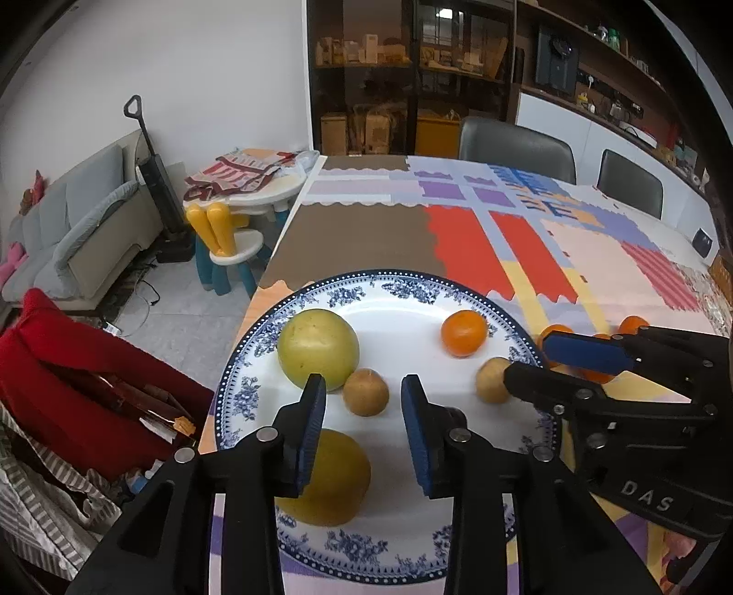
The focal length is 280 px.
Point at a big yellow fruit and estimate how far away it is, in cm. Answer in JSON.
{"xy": [339, 481], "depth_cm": 9.6}
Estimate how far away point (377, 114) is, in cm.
101.6
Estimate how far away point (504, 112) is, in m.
0.864
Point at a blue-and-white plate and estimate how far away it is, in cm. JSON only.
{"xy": [256, 366], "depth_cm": 17.0}
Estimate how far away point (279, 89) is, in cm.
104.9
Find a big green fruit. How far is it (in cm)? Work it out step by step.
Location: (318, 347)
Edge pixels: (277, 344), (359, 354)
Apparent span = √((359 − 277)² + (354 − 344)²) = 83 px
Real span ≈ 4.6 cm
Depth = focal length × real span ÷ apparent span = 280 × 4.6 ÷ 83 = 15.5 cm
